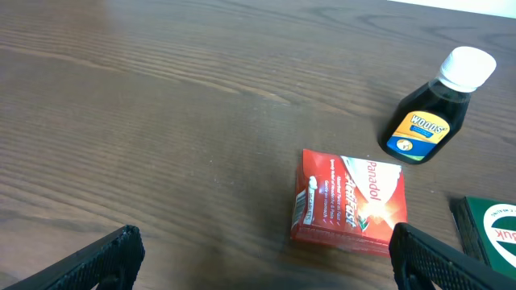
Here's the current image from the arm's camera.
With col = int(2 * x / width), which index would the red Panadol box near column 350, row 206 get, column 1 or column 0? column 1
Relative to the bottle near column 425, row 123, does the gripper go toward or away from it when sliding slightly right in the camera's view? toward
